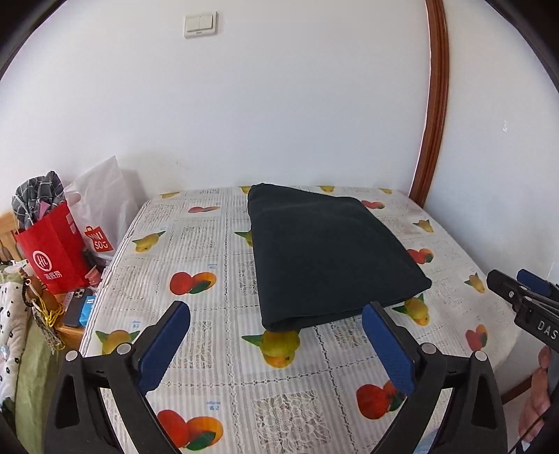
the white plastic bag at pixel [101, 209] vs point [241, 405] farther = white plastic bag at pixel [101, 209]
farther of point [425, 100] and the fruit-print tablecloth at pixel [209, 314] = point [425, 100]
camera-to-dark folded garment at pixel [328, 254] distance (cm) = 34.3
